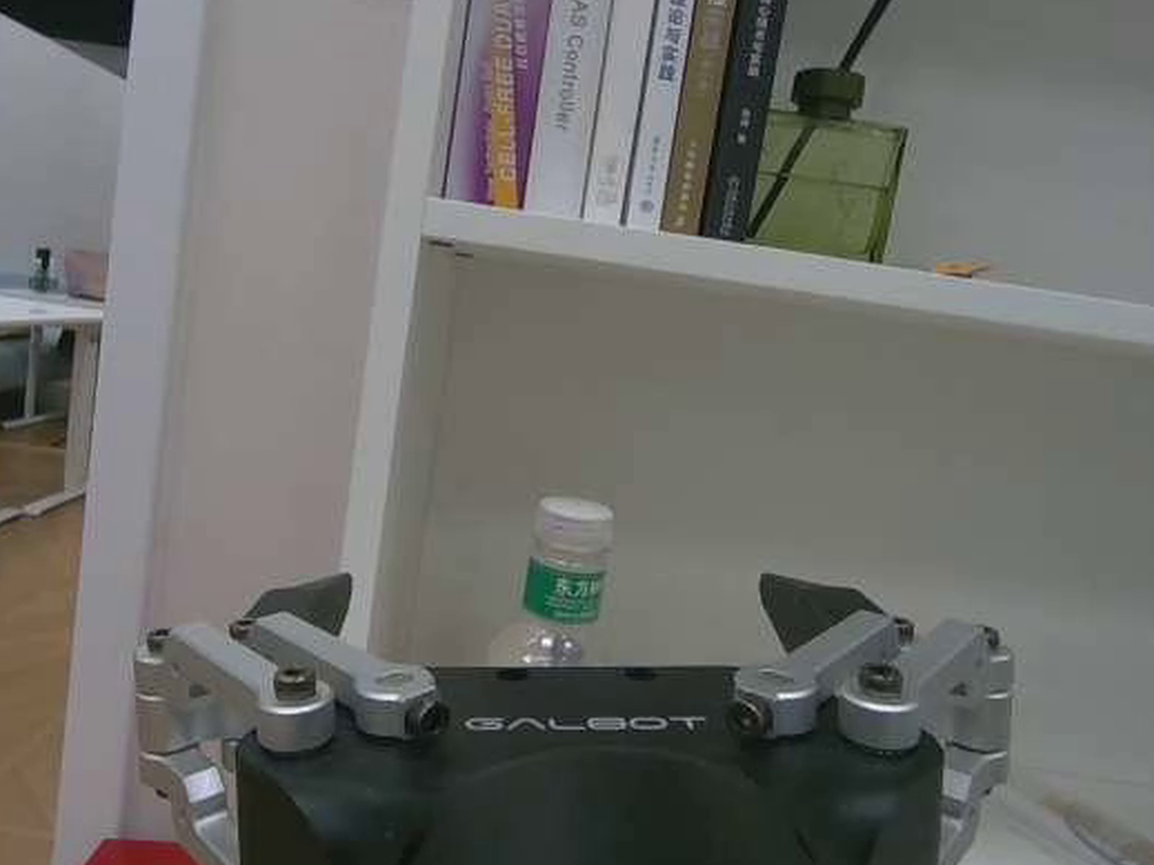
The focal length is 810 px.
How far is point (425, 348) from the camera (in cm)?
43.5
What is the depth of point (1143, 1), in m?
0.535
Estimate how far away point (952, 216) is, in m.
0.553
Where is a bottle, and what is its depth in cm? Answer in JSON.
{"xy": [565, 572], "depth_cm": 38.5}
